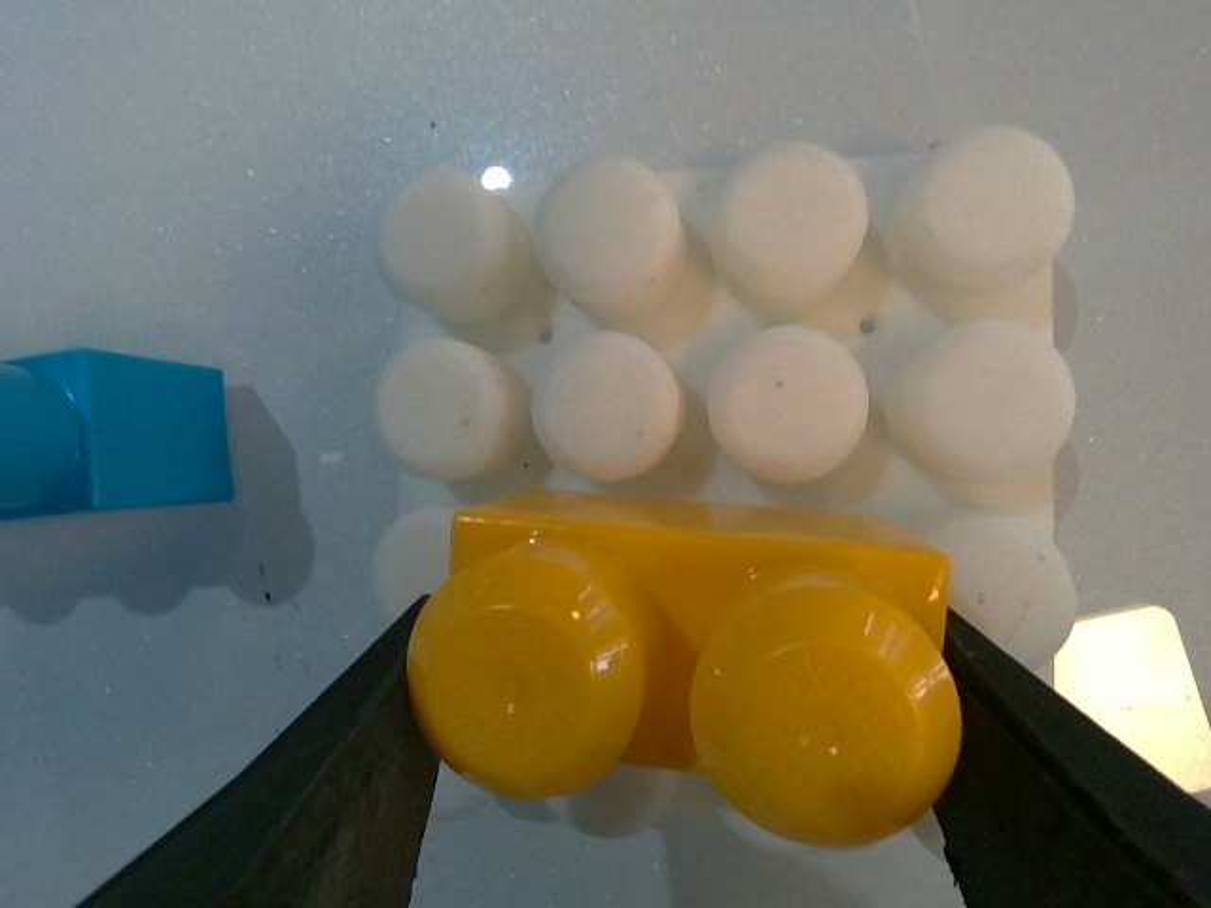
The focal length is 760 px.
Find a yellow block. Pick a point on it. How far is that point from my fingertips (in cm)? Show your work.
Where the fingertips would meet: at (670, 623), depth ≈ 10.2 cm
Yellow block: at (750, 647), depth ≈ 7.4 cm
Forward = object depth - fingertip depth = 7.4 - 10.2 = -2.8 cm
Right of the fingertips ≈ 0.6 cm
Down from the fingertips ≈ -0.3 cm
Distance = √(forward² + right² + down²) = √((-2.8)² + 0.6² + (-0.3)²) = 2.9 cm
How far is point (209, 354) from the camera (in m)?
0.18
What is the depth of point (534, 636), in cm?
7.6
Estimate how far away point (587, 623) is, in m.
0.08
